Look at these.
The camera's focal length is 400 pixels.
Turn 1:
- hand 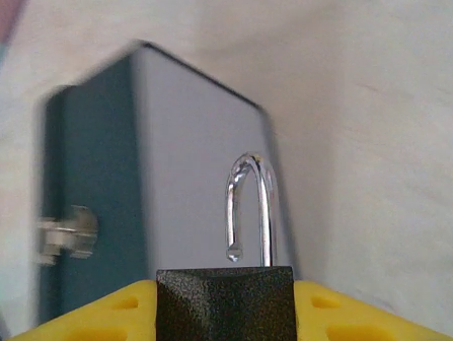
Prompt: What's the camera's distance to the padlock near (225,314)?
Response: Relative to the camera, the padlock near (225,314) sits at a depth of 7.9 centimetres.

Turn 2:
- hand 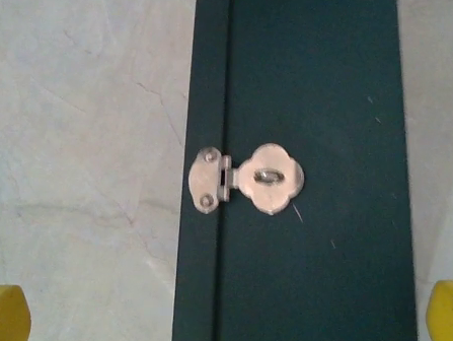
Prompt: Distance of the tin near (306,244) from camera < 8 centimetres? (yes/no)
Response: No

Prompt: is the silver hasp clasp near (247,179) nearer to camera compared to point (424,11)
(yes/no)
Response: Yes

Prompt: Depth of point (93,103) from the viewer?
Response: Point (93,103) sits 34.3 centimetres from the camera.

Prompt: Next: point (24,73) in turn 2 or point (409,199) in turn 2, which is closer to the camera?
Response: Between point (24,73) in turn 2 and point (409,199) in turn 2, the lens is nearest to point (409,199) in turn 2.

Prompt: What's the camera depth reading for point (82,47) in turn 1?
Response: The camera sees point (82,47) in turn 1 at a depth of 45.2 centimetres.

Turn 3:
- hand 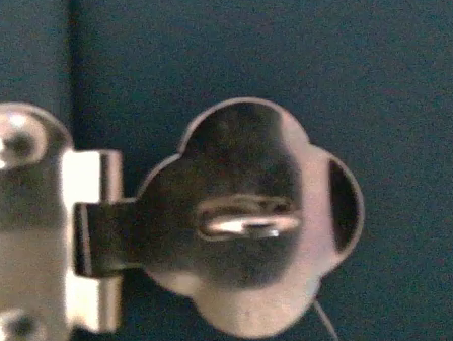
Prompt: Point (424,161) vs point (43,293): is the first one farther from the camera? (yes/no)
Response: Yes

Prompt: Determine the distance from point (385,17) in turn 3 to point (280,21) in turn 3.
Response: A string stretched from point (385,17) in turn 3 to point (280,21) in turn 3 would measure 3.0 centimetres.

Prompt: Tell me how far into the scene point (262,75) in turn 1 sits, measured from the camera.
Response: The z-distance from the camera to point (262,75) in turn 1 is 28.7 centimetres.

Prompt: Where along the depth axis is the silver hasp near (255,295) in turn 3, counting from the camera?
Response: The camera sees the silver hasp near (255,295) in turn 3 at a depth of 9.0 centimetres.

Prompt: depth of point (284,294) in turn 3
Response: The distance between the lens and point (284,294) in turn 3 is 9.2 centimetres.

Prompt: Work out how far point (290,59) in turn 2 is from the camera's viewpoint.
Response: The distance from the camera to point (290,59) in turn 2 is 14.4 centimetres.

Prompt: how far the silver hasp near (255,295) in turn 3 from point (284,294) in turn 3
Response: From the silver hasp near (255,295) in turn 3 to point (284,294) in turn 3 it is 0.7 centimetres.

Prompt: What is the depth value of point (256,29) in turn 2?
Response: Point (256,29) in turn 2 has a depth from the camera of 15.1 centimetres.

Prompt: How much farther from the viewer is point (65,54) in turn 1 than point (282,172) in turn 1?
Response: Compared with point (282,172) in turn 1, point (65,54) in turn 1 is farther from the lens by 21.1 centimetres.

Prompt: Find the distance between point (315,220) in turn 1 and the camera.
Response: From where the picture was taken, point (315,220) in turn 1 is about 24.5 centimetres away.

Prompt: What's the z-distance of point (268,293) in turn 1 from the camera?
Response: The range from the camera to point (268,293) in turn 1 is 8.2 centimetres.

